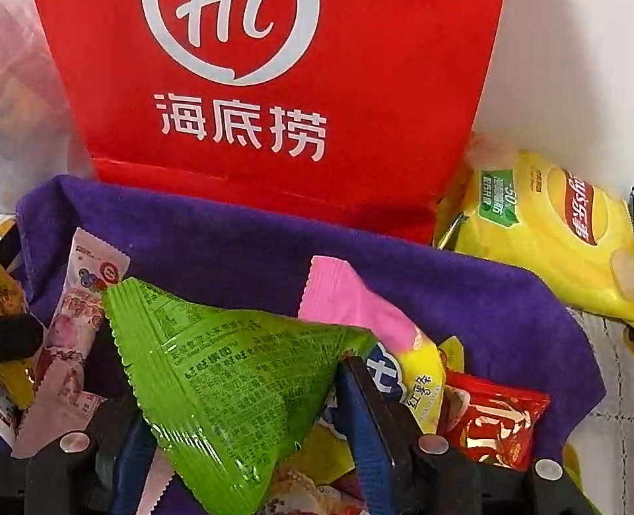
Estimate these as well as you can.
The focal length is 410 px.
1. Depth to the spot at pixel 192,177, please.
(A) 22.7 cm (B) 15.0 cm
(A) 22.7 cm
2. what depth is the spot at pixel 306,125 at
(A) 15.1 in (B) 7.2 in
(B) 7.2 in
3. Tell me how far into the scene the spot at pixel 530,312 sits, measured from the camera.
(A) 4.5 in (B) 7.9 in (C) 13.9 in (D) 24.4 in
(B) 7.9 in
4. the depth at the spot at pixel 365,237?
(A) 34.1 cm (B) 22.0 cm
(B) 22.0 cm
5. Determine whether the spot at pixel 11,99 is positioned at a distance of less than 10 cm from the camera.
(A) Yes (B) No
(B) No
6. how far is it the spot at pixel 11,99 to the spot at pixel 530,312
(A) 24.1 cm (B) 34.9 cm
(B) 34.9 cm
